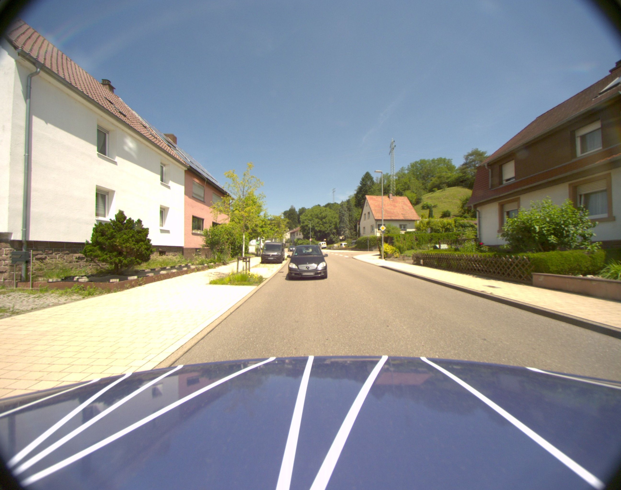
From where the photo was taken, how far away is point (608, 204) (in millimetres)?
8102

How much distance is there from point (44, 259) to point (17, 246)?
814 millimetres

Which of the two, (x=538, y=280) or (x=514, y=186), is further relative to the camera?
(x=514, y=186)

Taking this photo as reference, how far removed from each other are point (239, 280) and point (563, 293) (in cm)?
993

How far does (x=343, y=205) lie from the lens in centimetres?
6868

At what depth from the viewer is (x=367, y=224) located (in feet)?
147

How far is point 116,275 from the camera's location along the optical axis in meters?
8.33

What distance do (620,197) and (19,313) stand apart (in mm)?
18265

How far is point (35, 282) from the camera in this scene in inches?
262

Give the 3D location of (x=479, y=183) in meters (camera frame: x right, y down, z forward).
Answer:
(11.26, -4.28, 14.62)

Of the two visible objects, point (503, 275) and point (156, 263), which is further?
point (156, 263)

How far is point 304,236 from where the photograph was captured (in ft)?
245

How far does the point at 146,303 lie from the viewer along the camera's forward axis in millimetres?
6004

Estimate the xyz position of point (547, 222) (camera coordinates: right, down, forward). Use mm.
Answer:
(7392, -766, 6828)

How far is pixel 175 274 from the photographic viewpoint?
9696mm

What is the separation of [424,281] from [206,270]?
11.2 meters

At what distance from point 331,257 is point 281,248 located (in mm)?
7721

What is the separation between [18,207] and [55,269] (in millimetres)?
2051

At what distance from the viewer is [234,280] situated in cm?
872

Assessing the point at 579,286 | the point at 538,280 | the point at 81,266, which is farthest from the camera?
the point at 81,266

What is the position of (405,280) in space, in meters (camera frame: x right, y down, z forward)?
(4.15, 1.47, 9.61)

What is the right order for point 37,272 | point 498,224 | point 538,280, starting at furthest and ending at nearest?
point 498,224, point 37,272, point 538,280

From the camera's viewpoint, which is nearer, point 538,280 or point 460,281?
point 538,280
